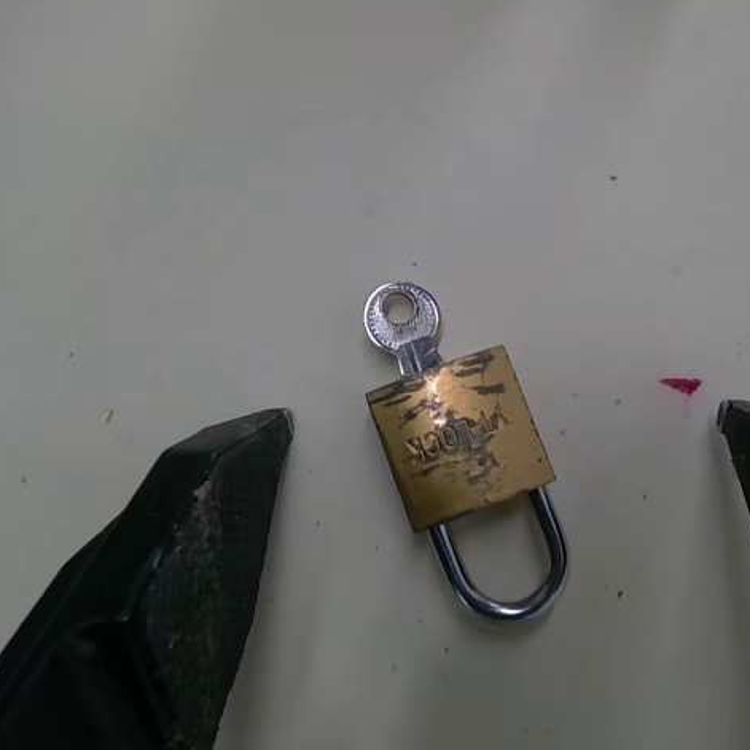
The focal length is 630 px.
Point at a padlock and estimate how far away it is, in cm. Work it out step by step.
Location: (460, 440)
Endpoints: (400, 282), (527, 617)
Size in pixels = sqrt((527 - 400)**2 + (617 - 282)**2) = 358 px
True size ~ 5.9 cm
Depth = focal length * true size / size in pixels = 630 * 5.9 / 358 = 10.4 cm
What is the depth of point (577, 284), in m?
0.114
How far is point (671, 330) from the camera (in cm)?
11.3
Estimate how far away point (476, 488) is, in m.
0.096
